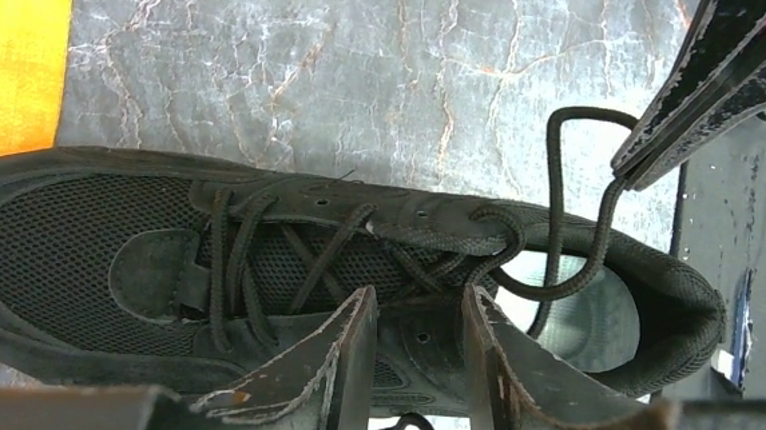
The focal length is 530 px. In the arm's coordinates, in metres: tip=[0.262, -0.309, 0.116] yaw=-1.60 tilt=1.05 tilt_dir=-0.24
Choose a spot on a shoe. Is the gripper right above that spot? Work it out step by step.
Shoe: pixel (171, 271)
Where the gripper would land: (412, 299)
Offset right in the image ≈ -0.067 m
Offset up in the image ≈ 0.009 m
Image right, in the arm's axes = (cos(yaw), sin(yaw)) = (cos(-1.60), sin(-1.60)) = (-0.029, -1.000)
Image up, in the arm's axes = (-sin(yaw), cos(yaw)) = (1.000, -0.029)
Move = offset right × image right + offset up × image up = -0.067 × (-0.029, -1.000) + 0.009 × (1.000, -0.029) = (0.011, 0.067) m
Target = tip + move = (0.262, -0.309) + (0.011, 0.067) = (0.273, -0.242) m
Distance to move = √(0.011² + 0.067²) = 0.068 m
Lined up (within 0.02 m)? 0.068 ≥ 0.02, so no
